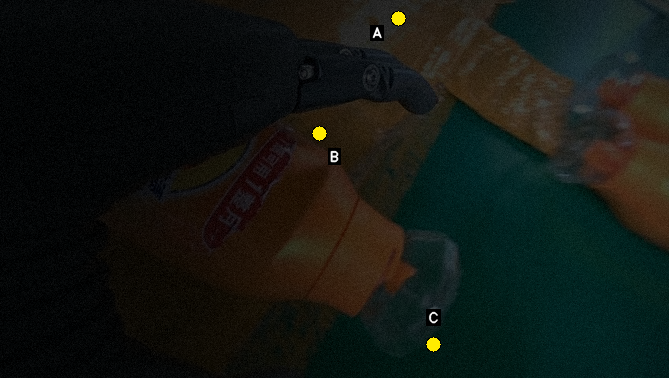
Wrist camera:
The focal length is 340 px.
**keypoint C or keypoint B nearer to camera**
keypoint C

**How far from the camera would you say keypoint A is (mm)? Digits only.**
289

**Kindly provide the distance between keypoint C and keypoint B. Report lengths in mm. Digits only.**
148

